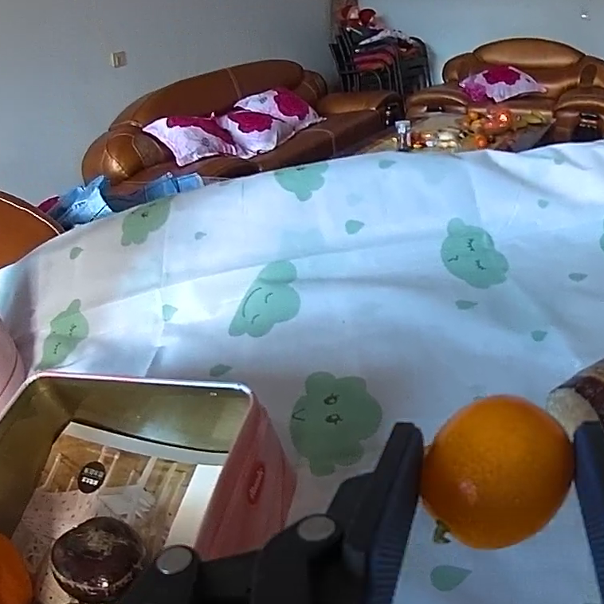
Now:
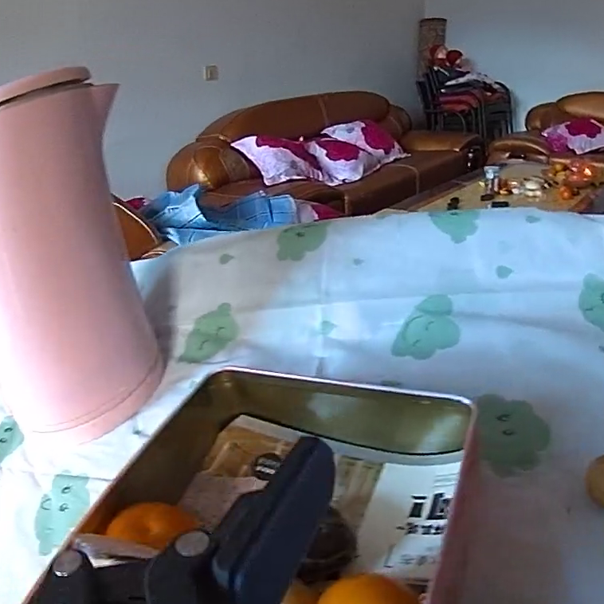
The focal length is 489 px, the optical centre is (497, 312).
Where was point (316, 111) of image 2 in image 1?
[228, 85]
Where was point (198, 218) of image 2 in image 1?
[104, 210]
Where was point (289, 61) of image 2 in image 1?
[198, 37]
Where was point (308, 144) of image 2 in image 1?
[220, 119]
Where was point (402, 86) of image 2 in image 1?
[316, 51]
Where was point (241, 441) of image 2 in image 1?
[69, 452]
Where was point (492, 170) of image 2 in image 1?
[403, 125]
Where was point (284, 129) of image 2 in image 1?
[195, 107]
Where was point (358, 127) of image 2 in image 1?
[270, 96]
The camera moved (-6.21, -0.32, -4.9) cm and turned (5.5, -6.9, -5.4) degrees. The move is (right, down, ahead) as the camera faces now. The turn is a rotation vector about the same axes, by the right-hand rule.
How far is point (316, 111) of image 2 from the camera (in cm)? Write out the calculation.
In image 1: (228, 85)
Lens distortion: too large to triangulate
Estimated depth ≈ 280.1 cm
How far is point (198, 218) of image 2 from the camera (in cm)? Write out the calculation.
In image 1: (104, 210)
Lens distortion: too large to triangulate
Estimated depth ≈ 113.3 cm
